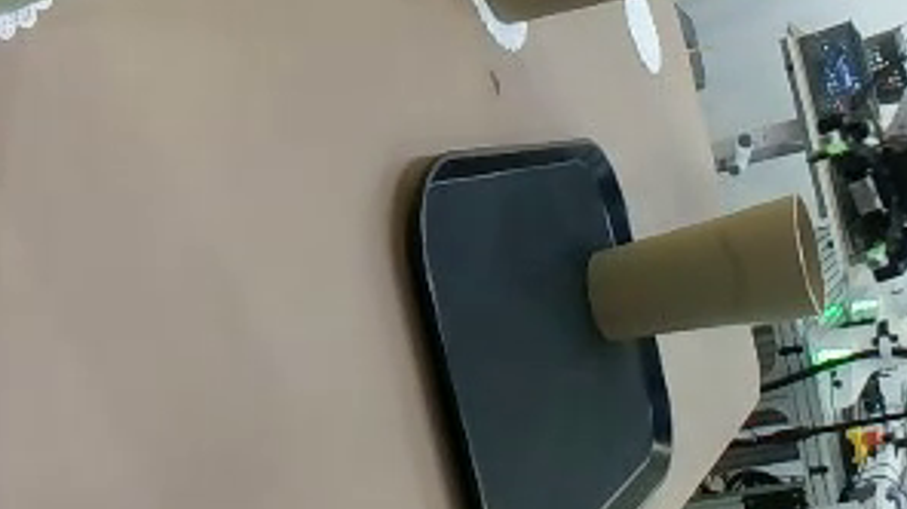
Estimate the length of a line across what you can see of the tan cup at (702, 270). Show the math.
True size ≈ 7.3 cm
Endpoints: (694, 224), (713, 326)
Size in the image = √((713 − 694)² + (326 − 224)²) = 104 px
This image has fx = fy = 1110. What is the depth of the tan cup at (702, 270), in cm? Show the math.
Distance = focal length × true size / size in the image = 1110 × 7.3 / 104 = 77.9 cm
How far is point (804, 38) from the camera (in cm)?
255.0
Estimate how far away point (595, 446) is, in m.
0.742
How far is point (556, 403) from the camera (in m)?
0.695
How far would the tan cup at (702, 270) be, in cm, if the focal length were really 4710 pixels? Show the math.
Distance = focal length × true size / size in the image = 4710 × 7.3 / 104 = 330.6 cm
